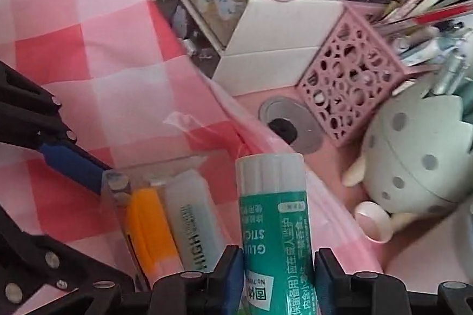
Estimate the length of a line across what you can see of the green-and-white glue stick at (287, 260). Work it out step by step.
Actual size ~ 2.2 cm
Endpoints: (245, 264), (311, 258)
Size in the image = sqrt((311 - 245)**2 + (264 - 258)**2) = 66 px
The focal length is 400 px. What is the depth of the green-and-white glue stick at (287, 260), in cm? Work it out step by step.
Depth = focal length * actual size / size in the image = 400 * 2.2 / 66 = 13.3 cm
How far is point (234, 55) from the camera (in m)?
0.28
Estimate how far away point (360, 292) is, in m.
0.10
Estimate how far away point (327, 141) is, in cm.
34.6
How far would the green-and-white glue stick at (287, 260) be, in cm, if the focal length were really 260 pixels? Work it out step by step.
Depth = focal length * actual size / size in the image = 260 * 2.2 / 66 = 8.7 cm
